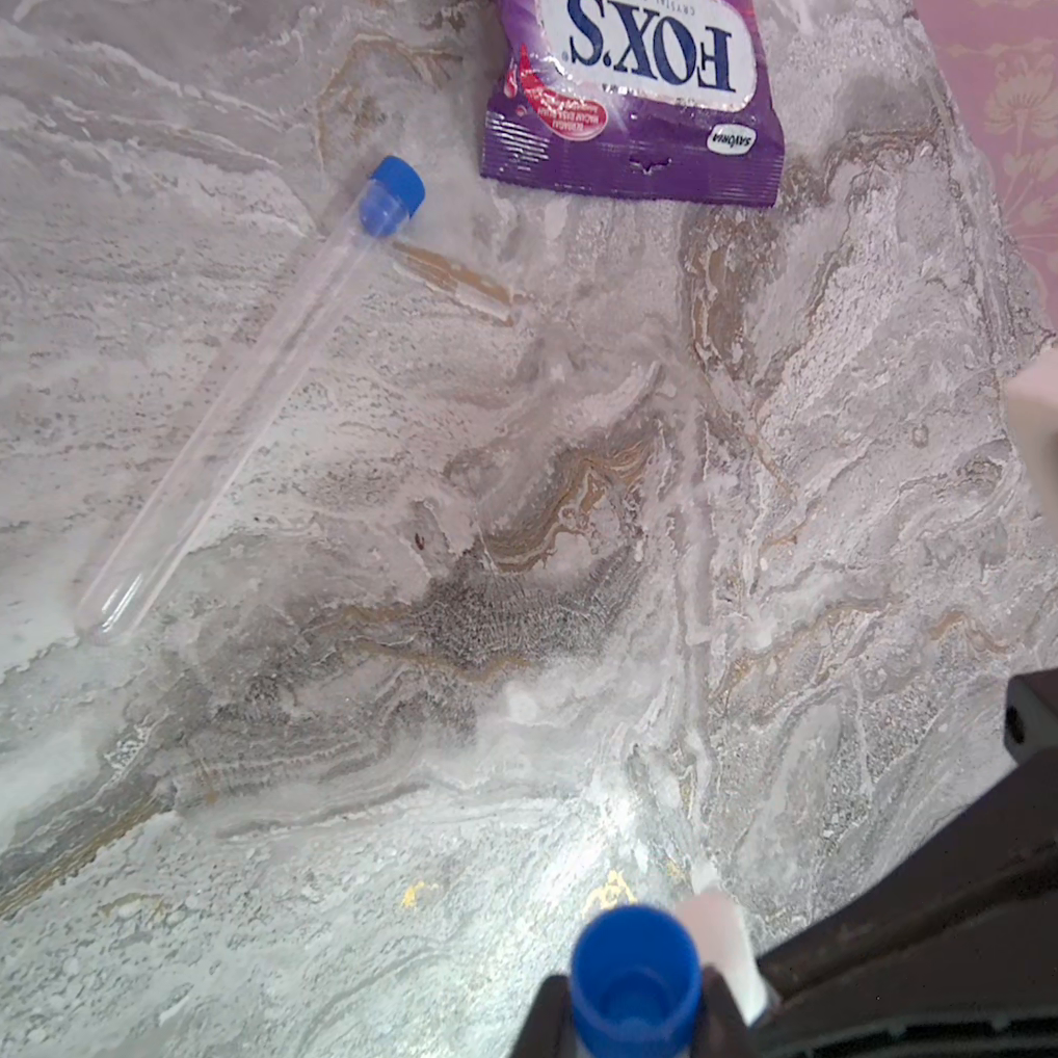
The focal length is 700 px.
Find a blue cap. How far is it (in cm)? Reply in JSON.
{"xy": [632, 953], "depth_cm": 8.7}
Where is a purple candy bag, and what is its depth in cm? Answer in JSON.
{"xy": [632, 109], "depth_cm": 25.4}
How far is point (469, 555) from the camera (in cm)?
24.0
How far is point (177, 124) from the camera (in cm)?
20.2
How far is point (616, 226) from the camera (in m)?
0.28
